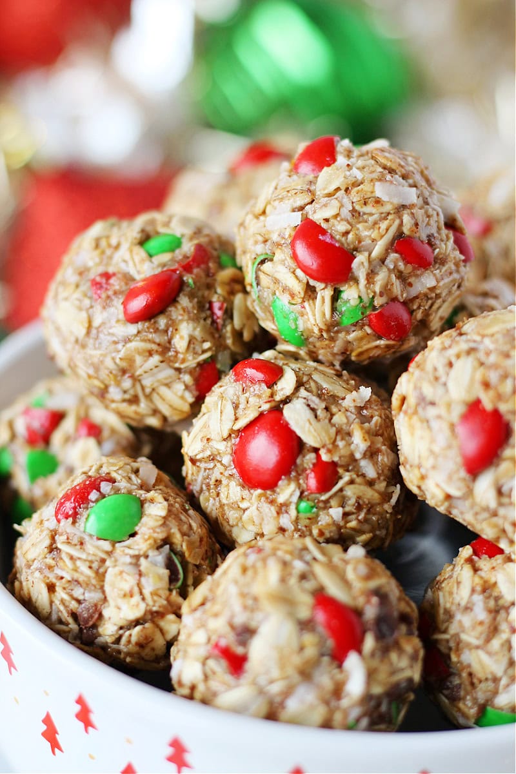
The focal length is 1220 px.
How much jaw opening does the oat ball @ [302, 638] require? About 1.3 inches.
How far does the shredded coconut flake @ [355, 674] lie from the point of view of this shot? About 6.6 inches.
What depth would a depth sensor at the camera report for the oat ball @ [302, 638]? About 6.6 inches.
